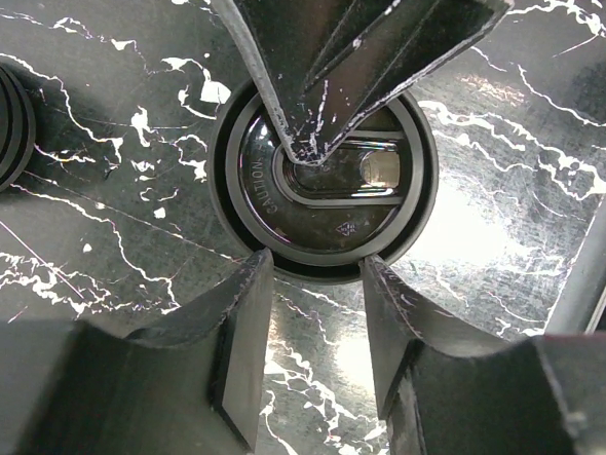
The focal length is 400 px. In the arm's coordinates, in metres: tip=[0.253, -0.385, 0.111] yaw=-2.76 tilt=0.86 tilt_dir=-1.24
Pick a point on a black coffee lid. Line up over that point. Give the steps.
Black coffee lid: at (357, 205)
Where the gripper would land: (320, 264)
Gap right in the picture ≈ 0.012 m
Gap up in the picture ≈ 0.022 m
Picture right, in the arm's axes = (cos(yaw), sin(yaw)) = (cos(-2.76), sin(-2.76)) = (-0.928, -0.372)
Picture up, in the arm's axes = (-sin(yaw), cos(yaw)) = (0.372, -0.928)
Move = gap right * picture right + gap up * picture up = 0.012 * (-0.928, -0.372) + 0.022 * (0.372, -0.928) = (-0.003, -0.025) m
Target = tip + move = (0.253, -0.385) + (-0.003, -0.025) = (0.250, -0.410) m
Length of the move = sqrt((-0.003)^2 + (-0.025)^2) = 0.025 m
Lined up before the move (within 0.02 m)? 0.025 >= 0.02, so no
